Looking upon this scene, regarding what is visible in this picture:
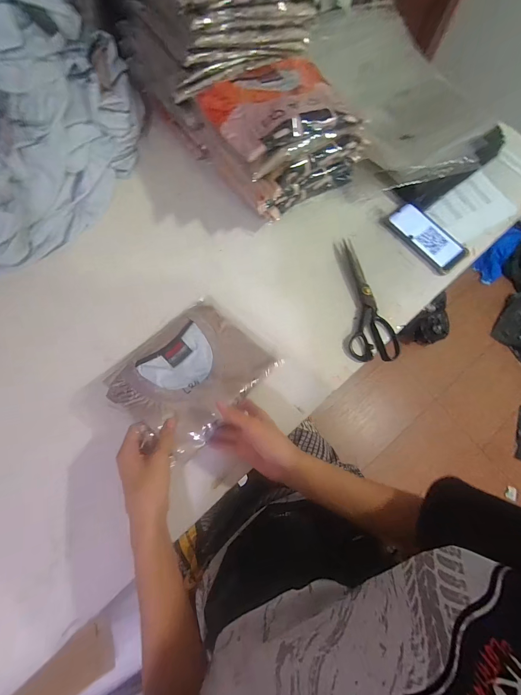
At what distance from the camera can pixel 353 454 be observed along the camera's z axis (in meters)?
1.30

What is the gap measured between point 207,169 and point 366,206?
340mm

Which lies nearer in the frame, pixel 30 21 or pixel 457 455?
pixel 30 21

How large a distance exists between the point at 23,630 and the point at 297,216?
0.78 meters

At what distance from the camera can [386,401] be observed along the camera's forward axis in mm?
1358

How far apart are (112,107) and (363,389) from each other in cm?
130.1

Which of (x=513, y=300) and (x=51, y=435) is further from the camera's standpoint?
(x=513, y=300)

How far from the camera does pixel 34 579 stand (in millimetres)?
383

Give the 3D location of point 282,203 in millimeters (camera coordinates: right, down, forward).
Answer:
(41, -268, 532)

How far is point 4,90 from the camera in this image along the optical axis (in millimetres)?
457

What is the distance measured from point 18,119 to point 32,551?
0.67 metres

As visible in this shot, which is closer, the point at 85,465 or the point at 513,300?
the point at 85,465

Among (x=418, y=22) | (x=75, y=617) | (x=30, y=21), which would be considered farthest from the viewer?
(x=418, y=22)

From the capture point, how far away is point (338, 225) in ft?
1.94

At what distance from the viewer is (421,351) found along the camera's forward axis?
1426mm

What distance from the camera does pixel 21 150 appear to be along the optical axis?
0.49 m

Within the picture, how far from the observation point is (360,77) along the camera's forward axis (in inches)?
25.62

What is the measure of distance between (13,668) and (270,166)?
757mm

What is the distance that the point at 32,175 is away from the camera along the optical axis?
507mm

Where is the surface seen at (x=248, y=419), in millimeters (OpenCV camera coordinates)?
(-16, 97, 387)

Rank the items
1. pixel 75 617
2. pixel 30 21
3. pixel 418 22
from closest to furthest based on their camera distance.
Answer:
pixel 75 617 → pixel 30 21 → pixel 418 22

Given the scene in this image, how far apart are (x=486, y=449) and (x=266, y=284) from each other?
142.6 cm

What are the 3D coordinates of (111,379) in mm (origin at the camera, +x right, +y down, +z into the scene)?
(-222, 48, 426)
